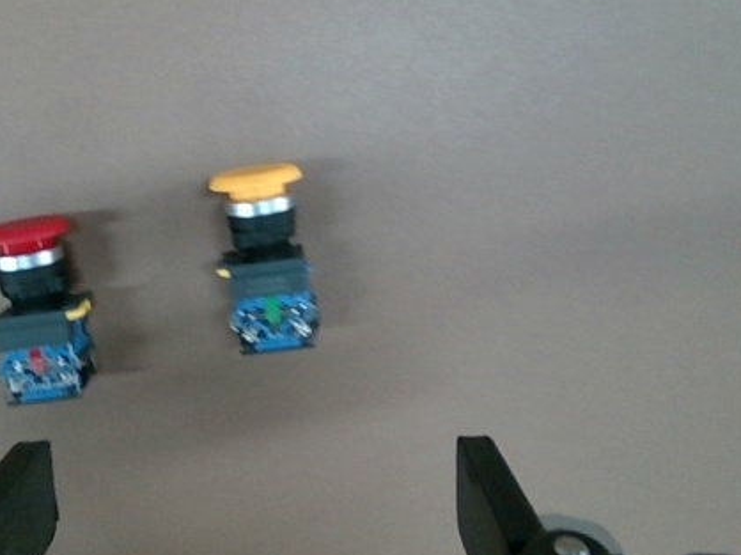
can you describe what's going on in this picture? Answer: two push-button switches with mushroom-shaped tops, one red and one yellow, are lying on a plain greyish surface. each has a dark body with a blue section at the bottom. the black fingers of a gripper poke in along the bottom edge, and they aren't holding anything.
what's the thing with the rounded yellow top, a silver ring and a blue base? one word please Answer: button
